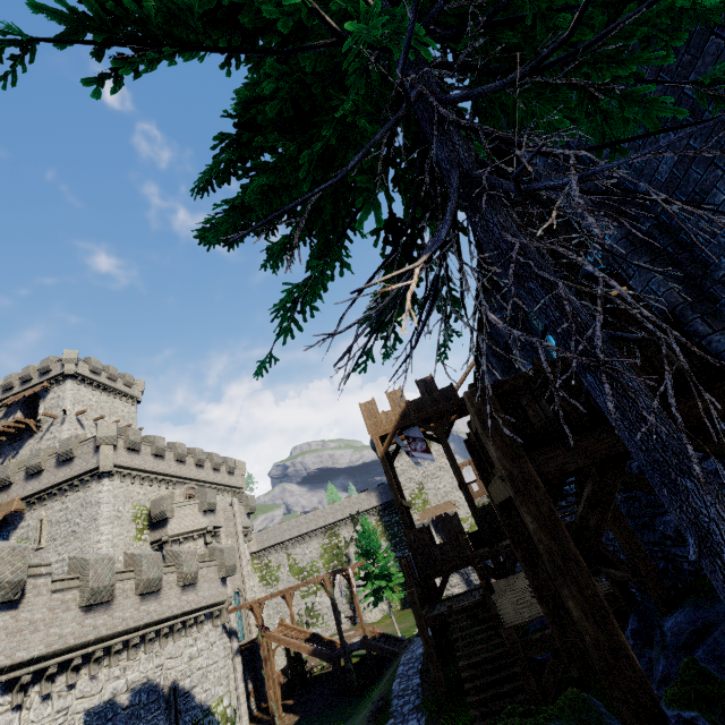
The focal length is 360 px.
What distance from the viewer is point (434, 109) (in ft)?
9.61

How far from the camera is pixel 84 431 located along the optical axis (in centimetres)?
4072

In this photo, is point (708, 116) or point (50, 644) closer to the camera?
point (708, 116)

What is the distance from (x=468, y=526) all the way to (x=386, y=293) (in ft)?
173

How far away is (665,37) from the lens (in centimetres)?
242

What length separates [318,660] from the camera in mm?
37969

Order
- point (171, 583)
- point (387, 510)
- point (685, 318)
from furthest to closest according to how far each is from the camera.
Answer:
point (387, 510) → point (171, 583) → point (685, 318)

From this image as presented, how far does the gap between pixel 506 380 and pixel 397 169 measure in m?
3.05

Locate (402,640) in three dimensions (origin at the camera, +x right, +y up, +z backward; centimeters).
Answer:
(322, -2224, -2898)

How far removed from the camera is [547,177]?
6.19 metres

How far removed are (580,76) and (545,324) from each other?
5.80ft

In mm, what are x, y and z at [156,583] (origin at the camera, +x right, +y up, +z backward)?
(-10768, -11598, -18984)

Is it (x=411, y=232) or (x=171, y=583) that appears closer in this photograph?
(x=411, y=232)

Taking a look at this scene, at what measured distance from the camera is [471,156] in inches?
111

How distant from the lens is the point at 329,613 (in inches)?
2041

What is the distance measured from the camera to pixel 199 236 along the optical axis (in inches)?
154

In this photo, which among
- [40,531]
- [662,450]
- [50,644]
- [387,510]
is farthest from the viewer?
[387,510]

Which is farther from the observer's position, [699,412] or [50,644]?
[50,644]

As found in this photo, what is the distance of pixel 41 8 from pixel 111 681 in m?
23.2

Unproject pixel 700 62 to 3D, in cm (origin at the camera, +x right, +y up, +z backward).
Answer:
(345, 306, -370)

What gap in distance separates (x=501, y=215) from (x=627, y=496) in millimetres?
7778

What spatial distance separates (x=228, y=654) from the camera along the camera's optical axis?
28.6m

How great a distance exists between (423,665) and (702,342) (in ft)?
65.2
